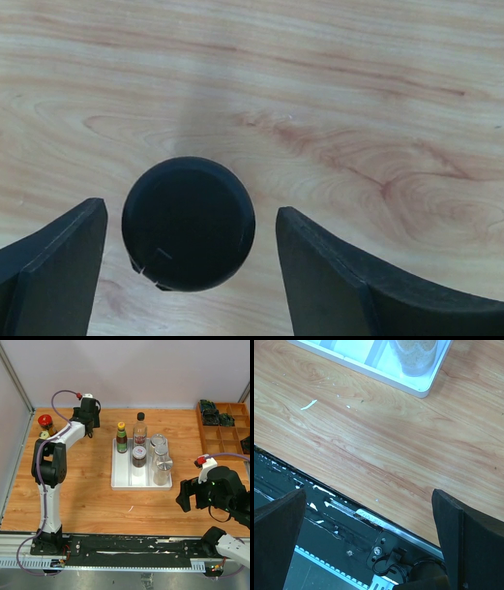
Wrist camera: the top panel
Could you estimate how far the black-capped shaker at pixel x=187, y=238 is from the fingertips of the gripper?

26 mm.

